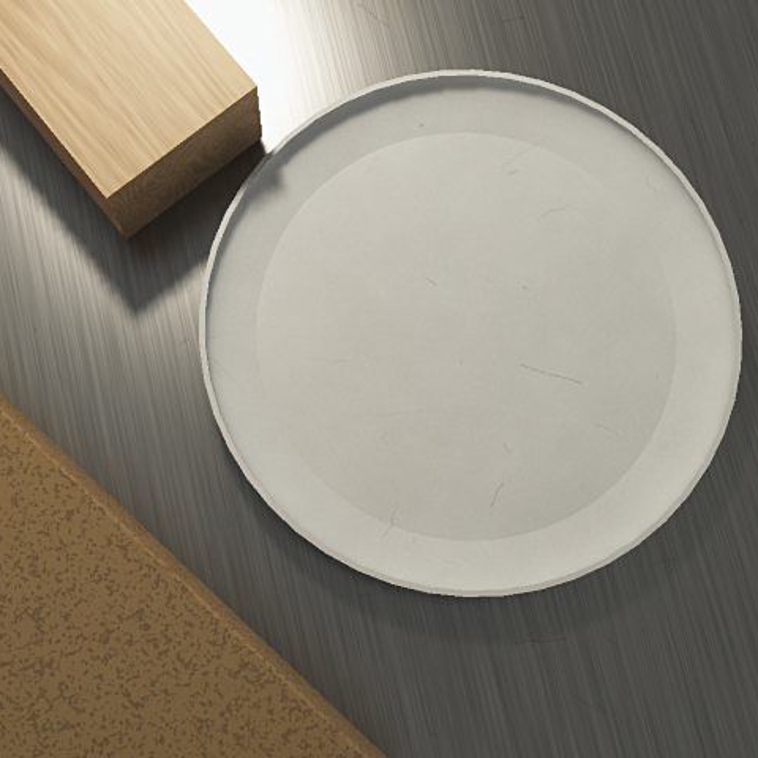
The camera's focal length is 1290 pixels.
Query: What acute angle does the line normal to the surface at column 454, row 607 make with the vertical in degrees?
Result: 0°
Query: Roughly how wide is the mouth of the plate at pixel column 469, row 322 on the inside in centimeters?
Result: 15.0 centimeters
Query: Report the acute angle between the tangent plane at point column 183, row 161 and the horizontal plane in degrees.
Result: 90°
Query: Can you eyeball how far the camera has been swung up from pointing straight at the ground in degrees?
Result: 12°
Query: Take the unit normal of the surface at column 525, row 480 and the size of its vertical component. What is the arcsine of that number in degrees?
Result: 90°
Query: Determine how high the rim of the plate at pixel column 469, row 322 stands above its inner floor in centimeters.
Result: 0.9 centimeters
